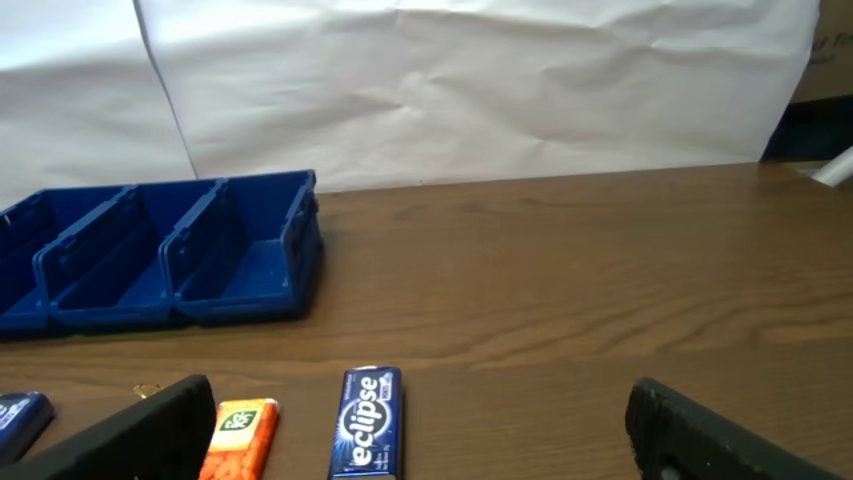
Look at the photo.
How much reach is still needed along the approach axis to get level with the blue gum pack near (367, 426)? In millimetres, please.
102 mm
Find the distance between the blue tray near (255, 282) and the camera. In millimetres, please.
432 mm
Lateral offset direction of the blue gum pack near (367, 426) relative to the TCP: left or right?
left
gripper has to go right for the blue tray near (255, 282)? (Y/N)
N
